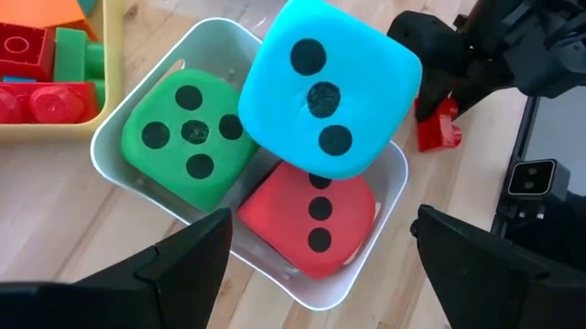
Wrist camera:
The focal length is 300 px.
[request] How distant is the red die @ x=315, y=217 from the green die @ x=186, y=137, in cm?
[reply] 10.2cm.
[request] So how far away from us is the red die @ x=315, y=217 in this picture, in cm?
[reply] 20.7cm.
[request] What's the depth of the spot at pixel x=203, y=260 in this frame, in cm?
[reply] 8.1cm.
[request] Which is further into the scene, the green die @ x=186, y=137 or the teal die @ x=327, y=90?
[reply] The green die.
